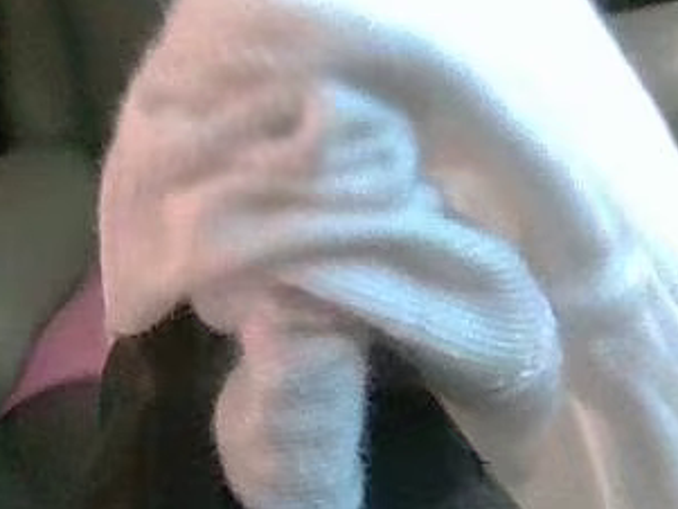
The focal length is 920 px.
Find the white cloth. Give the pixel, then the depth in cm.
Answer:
(372, 212), 6.8 cm

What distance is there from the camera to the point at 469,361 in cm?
7.4

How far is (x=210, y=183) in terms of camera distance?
0.071 meters

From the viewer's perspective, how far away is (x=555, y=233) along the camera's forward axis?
0.085 meters

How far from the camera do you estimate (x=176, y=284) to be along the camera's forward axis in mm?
72

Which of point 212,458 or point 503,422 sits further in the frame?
point 503,422

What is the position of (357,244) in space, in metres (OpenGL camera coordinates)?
(0.001, 0.001, -0.067)

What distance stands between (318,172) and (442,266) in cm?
1.2

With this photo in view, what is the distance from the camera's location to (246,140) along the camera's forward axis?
7.0cm

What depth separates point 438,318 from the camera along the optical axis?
71 mm

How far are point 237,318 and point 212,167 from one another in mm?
13

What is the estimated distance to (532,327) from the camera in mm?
78

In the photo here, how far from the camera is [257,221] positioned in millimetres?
68

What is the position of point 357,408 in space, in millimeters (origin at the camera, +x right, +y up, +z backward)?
(1, -11, -64)

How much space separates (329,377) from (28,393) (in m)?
0.950
